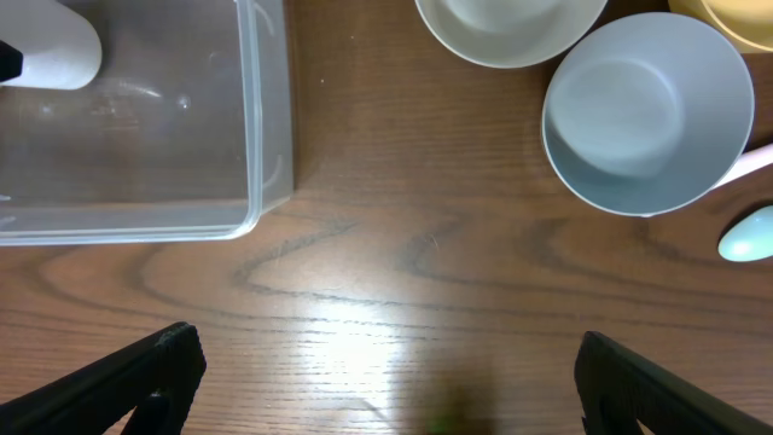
Input: In this wrist photo, which way must the white bowl located at x=505, y=34 be shifted sideways to sit at the horizontal centre?
Output: left
Input: If the gripper stays perfectly still, does the yellow bowl located at x=753, y=29 have to move to the right to line up with it?
Output: Nope.
Input: Considering only vertical motion in the image, which direction moves the gripper toward the yellow bowl located at x=753, y=29?
Output: up
